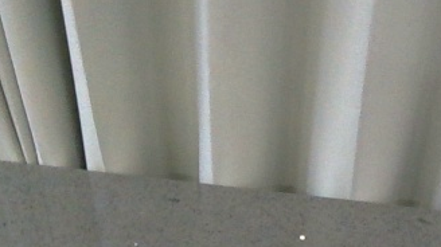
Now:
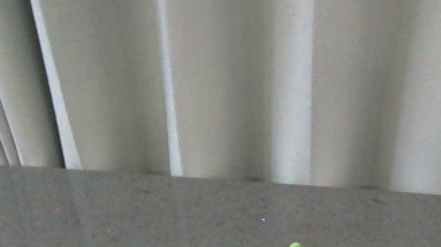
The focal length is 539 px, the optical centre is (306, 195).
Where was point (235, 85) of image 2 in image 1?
[276, 89]
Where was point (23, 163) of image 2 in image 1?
[41, 161]
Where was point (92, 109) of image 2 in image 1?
[119, 108]
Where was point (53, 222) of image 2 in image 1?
[74, 231]
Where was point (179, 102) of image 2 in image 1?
[215, 106]
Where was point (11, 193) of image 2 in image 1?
[29, 196]
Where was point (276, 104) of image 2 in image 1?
[319, 111]
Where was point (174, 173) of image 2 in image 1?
[203, 180]
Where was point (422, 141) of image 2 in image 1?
out of view
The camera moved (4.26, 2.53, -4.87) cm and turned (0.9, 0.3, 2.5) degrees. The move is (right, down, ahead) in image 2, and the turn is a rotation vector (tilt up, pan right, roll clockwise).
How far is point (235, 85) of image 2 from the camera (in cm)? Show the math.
Match in image 1: (276, 89)
Lens distortion: small
With the camera's turn undone = (276, 89) rotated by (-0.9, -0.3, -2.5) degrees = (269, 99)
Shift in x = 269 − 235 = 34 px
Pixels from centre = 269 − 306 = -37 px
Depth = (focal length × move right − pixels from centre × move ahead) ÷ shift = (539 × 4.26 − (-37) × (-4.87)) ÷ 34 = (2296.14 − 180.19) ÷ 34 = 2115.95 ÷ 34 = 62.2 cm
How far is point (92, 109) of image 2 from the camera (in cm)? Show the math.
Match in image 1: (119, 108)
Lens distortion: small
With the camera's turn undone = (119, 108) rotated by (-0.9, -0.3, -2.5) degrees = (113, 125)
Shift in x = 113 − 92 = 21 px
Pixels from centre = 113 − 306 = -193 px
Depth = (focal length × move right − pixels from centre × move ahead) ÷ shift = (539 × 4.26 − (-193) × (-4.87)) ÷ 21 = (2296.14 − 939.91) ÷ 21 = 1356.23 ÷ 21 = 64.6 cm
